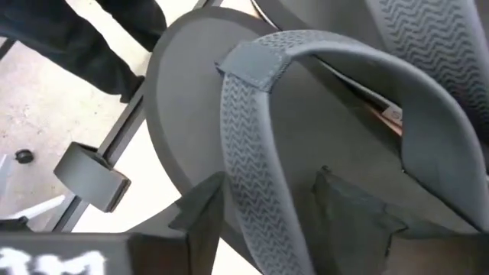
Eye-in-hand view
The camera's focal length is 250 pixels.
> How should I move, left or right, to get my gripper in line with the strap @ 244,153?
left
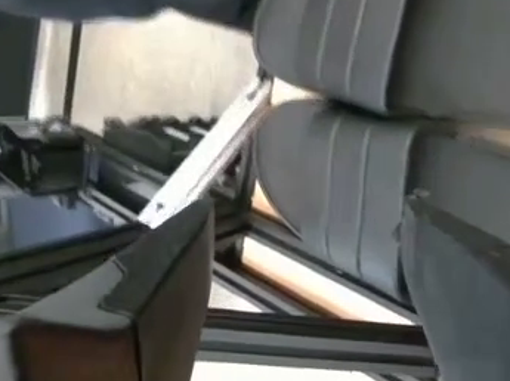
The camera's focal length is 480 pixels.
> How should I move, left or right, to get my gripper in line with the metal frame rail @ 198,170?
left
